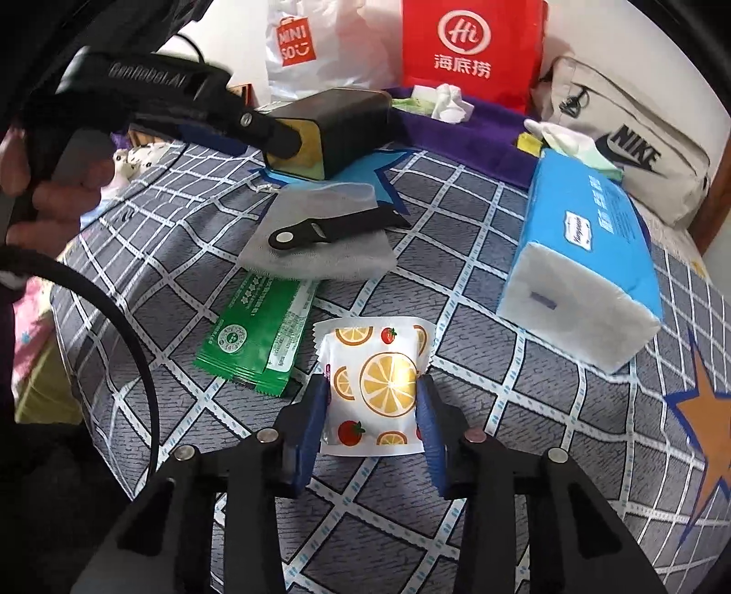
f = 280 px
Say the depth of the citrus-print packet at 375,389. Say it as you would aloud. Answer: twelve centimetres
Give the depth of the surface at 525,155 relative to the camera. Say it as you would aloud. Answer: twenty centimetres
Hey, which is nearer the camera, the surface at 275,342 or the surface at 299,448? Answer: the surface at 299,448
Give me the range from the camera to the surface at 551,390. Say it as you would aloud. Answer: twelve centimetres
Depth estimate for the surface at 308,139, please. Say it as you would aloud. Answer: twenty centimetres
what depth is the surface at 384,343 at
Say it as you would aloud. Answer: twelve centimetres
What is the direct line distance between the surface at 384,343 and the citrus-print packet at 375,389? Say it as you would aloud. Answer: two centimetres
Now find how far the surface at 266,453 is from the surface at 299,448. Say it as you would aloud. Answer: one centimetre
